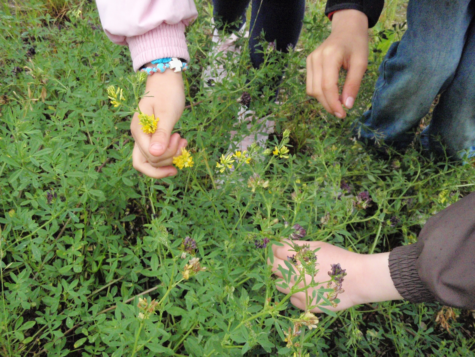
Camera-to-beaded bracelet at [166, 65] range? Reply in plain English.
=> Roughly 59.8 cm.
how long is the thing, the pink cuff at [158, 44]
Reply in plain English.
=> It comes to about 7.0 cm.
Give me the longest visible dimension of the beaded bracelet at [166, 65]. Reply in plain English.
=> I make the beaded bracelet at [166, 65] about 5.8 cm.
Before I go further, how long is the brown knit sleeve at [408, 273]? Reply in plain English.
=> Approximately 7.2 cm.
